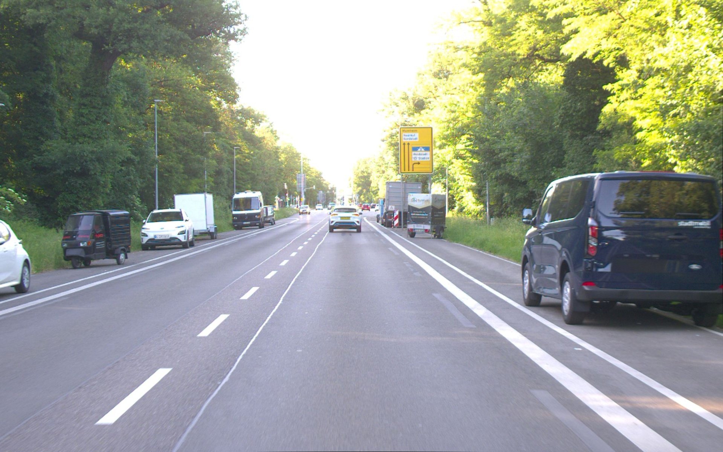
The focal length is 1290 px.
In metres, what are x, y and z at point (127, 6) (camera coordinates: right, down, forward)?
(-10.32, -9.48, 57.46)

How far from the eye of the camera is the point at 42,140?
216ft

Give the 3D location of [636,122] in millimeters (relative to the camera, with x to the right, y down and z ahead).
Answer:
(9864, -3503, 45859)

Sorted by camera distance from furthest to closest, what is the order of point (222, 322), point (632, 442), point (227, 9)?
point (227, 9) → point (222, 322) → point (632, 442)

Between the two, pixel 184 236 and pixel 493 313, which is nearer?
pixel 493 313

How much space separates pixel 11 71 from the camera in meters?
65.2

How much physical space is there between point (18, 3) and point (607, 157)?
27.5 metres

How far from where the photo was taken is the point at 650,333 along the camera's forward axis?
53.2 feet

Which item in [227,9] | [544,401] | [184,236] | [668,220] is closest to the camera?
[544,401]

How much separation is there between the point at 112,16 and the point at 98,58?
1512cm

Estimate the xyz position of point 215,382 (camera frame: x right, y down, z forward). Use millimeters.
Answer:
(-1232, 1376, 11065)

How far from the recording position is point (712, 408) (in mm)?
10022

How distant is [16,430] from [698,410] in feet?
16.7

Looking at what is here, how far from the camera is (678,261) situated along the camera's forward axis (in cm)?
1584

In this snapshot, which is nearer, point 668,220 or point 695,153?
point 668,220

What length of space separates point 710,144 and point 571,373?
22034mm

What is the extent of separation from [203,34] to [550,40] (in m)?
20.3

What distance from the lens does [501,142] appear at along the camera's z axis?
74.3 meters

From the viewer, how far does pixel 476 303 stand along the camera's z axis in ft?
67.5

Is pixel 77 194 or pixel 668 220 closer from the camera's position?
pixel 668 220

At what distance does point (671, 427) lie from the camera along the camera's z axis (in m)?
9.24

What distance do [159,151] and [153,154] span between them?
0.46m

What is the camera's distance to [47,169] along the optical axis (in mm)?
66276
